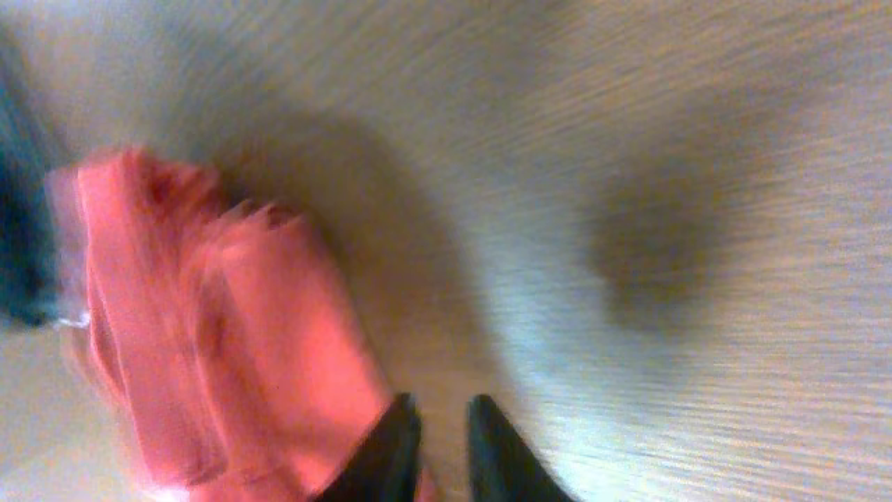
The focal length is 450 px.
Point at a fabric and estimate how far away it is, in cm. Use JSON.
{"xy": [227, 357], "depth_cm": 13.6}
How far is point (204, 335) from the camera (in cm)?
13.5
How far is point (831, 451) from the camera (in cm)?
7.6
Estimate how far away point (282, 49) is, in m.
0.121
